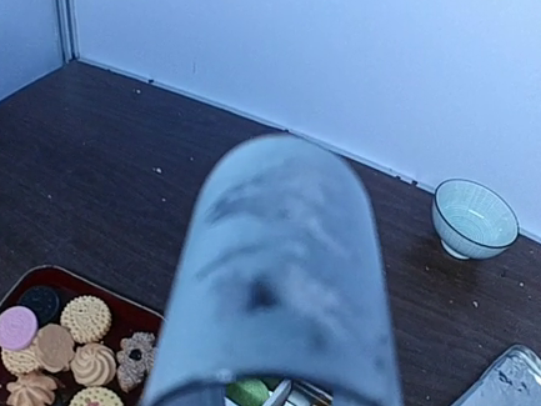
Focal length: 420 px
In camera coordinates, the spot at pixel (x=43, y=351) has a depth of 30 centimetres.
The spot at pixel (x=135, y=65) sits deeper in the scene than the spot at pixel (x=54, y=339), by 41 centimetres.
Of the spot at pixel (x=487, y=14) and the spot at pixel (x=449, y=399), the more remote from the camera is the spot at pixel (x=487, y=14).
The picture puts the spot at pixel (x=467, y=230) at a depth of 48 centimetres.
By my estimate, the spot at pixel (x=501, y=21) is 42 centimetres from the camera.
